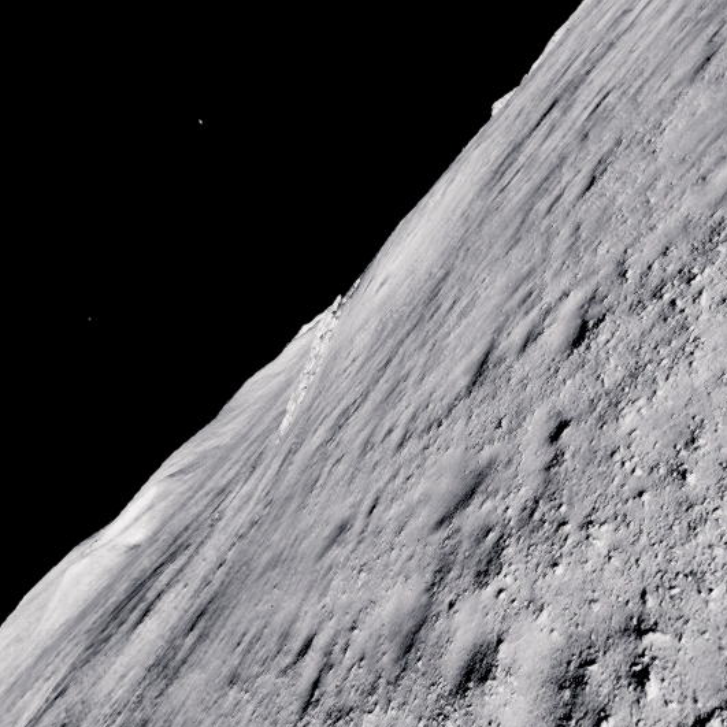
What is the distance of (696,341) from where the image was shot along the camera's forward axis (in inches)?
147

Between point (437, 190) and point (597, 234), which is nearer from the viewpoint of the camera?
point (597, 234)

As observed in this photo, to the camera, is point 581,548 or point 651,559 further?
point 581,548

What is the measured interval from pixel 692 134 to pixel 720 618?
6026 mm

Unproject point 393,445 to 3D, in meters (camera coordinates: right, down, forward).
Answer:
(0.61, 1.62, 8.77)

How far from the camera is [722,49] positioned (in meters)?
6.46

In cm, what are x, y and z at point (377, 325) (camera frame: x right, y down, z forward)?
(60, -166, 1860)

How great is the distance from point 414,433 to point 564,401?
3697mm

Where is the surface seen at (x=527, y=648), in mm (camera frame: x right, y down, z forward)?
(1279, 2203, 3483)

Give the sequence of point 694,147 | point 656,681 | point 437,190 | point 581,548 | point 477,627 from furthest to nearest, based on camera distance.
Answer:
point 437,190 > point 694,147 > point 477,627 > point 581,548 > point 656,681

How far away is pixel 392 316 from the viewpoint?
16935mm

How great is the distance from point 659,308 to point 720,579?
8.74 ft

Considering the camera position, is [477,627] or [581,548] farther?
[477,627]

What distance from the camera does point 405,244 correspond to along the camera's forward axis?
72.1 feet

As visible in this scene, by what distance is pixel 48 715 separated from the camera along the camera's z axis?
117 ft

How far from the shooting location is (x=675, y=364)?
12.4ft

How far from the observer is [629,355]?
436 centimetres

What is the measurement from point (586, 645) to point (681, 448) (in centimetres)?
157

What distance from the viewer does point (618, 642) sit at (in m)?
2.92

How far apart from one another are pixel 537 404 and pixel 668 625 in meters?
2.78

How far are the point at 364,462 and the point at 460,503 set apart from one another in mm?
4462

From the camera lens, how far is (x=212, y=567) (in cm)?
2070

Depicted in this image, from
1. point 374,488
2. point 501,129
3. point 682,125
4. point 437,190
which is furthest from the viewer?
point 437,190
